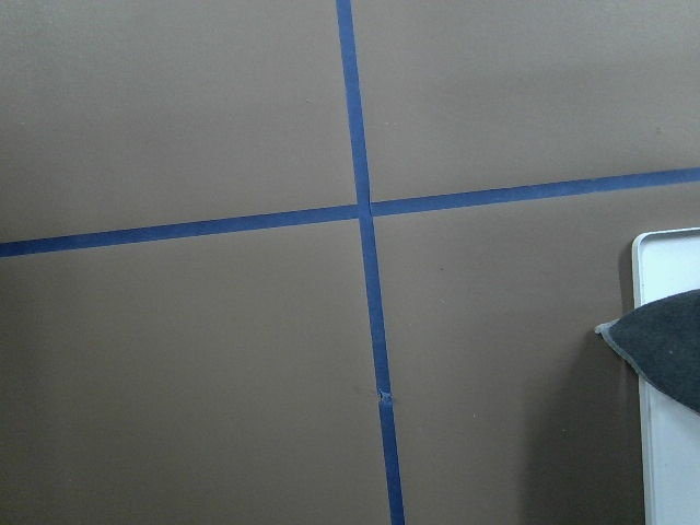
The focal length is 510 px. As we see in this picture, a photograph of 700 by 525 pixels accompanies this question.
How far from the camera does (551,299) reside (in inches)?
14.26

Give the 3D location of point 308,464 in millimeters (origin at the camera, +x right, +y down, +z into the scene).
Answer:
(-31, 146, 374)

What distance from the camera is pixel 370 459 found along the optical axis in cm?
37.3

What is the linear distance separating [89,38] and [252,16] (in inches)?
4.55

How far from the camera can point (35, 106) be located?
0.358 metres

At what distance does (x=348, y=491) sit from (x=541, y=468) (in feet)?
0.468

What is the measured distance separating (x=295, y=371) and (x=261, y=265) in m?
0.081

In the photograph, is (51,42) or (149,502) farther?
(149,502)

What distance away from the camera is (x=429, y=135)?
0.355 metres

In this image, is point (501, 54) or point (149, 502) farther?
point (149, 502)

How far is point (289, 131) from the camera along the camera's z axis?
0.357 meters

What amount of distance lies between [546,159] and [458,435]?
0.207 m

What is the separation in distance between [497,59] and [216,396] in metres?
0.311

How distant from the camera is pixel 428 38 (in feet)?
1.150

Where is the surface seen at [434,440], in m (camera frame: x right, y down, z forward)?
(0.061, 0.128, 0.371)

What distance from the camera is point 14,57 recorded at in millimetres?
356

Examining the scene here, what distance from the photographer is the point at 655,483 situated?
14.52 inches

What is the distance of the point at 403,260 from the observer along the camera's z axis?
362 mm

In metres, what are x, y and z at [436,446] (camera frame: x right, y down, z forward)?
(0.063, 0.132, 0.372)

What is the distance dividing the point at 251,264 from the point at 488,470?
0.229 m
